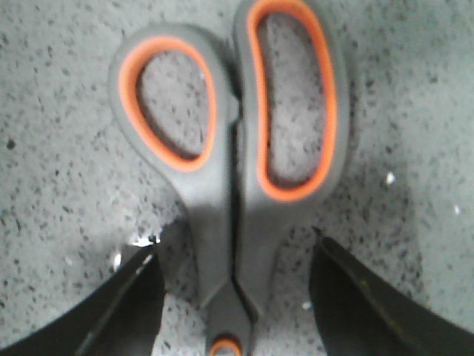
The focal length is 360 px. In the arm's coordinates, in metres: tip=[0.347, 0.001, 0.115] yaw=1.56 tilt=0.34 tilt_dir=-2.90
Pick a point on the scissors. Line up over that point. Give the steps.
Scissors: at (230, 223)
Going straight down, the gripper lands at: (243, 269)
Gap right in the image ≈ -0.004 m
Gap up in the image ≈ 0.015 m
Image right, in the arm's axes = (cos(yaw), sin(yaw)) = (cos(1.56), sin(1.56)) = (0.011, 1.000)
Image up, in the arm's axes = (-sin(yaw), cos(yaw)) = (-1.000, 0.011)
Move = gap right × image right + gap up × image up = -0.004 × (0.011, 1.000) + 0.015 × (-1.000, 0.011) = (-0.015, -0.004) m
Goal = tip + move = (0.347, 0.001) + (-0.015, -0.004) = (0.332, -0.003) m
Distance to move = √((-0.015)² + (-0.004)²) = 0.016 m
Lined up before the move (within 0.02 m)? 0.016 < 0.02, so yes
